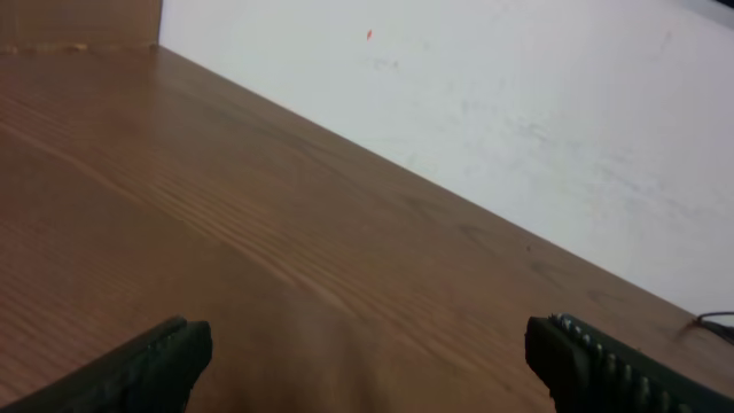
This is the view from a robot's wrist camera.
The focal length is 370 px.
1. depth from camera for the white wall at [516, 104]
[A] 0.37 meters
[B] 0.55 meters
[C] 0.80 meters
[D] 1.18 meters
[B]
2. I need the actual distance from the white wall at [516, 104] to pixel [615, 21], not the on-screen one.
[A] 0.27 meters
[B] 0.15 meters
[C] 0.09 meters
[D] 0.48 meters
[B]
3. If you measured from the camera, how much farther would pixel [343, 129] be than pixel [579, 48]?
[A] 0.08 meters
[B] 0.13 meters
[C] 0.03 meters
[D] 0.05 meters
[B]
